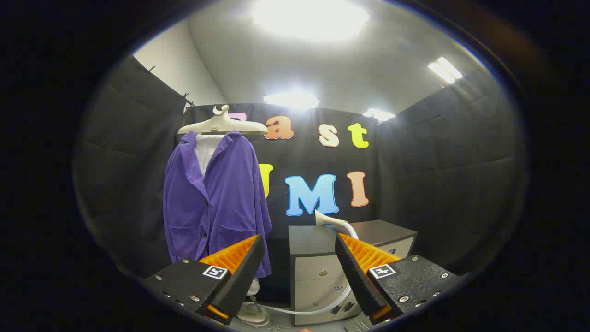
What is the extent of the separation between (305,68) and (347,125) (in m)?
2.09

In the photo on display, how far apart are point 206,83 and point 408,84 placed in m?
4.19

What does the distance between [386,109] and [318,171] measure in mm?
3562

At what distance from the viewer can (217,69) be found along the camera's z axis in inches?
80.96

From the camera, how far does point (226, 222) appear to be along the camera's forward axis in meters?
0.39

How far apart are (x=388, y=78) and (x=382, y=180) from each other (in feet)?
8.99

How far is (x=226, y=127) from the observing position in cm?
49.3

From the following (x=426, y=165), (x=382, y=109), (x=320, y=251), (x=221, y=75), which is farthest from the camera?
(x=382, y=109)

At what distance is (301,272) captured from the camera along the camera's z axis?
376mm

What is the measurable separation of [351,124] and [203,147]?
1.20 m

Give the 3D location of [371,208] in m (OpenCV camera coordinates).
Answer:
(0.553, 0.321, 1.047)

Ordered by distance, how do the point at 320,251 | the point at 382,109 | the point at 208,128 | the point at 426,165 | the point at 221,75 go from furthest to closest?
the point at 382,109 > the point at 221,75 > the point at 426,165 > the point at 208,128 > the point at 320,251

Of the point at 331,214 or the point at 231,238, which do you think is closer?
the point at 231,238

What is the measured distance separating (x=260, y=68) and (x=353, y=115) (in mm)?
2335

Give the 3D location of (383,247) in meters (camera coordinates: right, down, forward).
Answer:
(0.309, 0.318, 0.426)

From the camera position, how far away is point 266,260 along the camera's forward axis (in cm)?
41.9

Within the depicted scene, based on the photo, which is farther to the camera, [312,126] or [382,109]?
[382,109]

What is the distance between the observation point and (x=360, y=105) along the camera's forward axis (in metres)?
3.23

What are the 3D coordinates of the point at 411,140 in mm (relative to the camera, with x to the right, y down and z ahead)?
(940, -300, 995)

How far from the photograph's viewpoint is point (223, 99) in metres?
3.06

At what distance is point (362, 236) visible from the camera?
21.06 inches

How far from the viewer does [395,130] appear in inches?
45.71

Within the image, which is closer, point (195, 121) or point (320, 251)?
point (320, 251)
